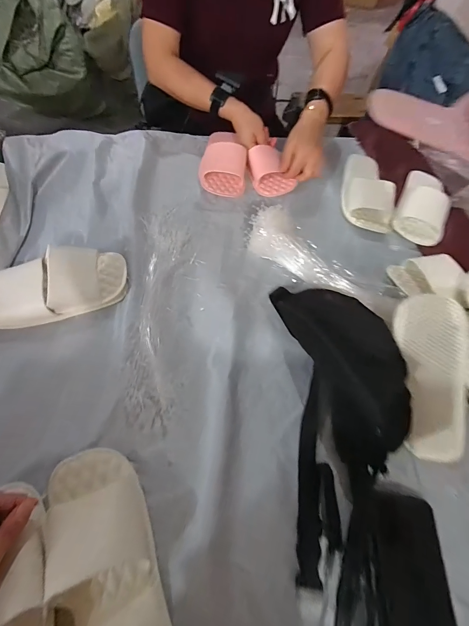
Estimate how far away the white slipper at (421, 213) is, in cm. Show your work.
Edges: (435, 177), (413, 243)
True size across the line of sight ~ 15.0 cm
Size in pixels = sqrt((435 - 413)**2 + (243 - 177)**2) = 70 px
Focal length ~ 310 px
Distance = focal length * true size / size in pixels = 310 * 15.0 / 70 = 66.4 cm
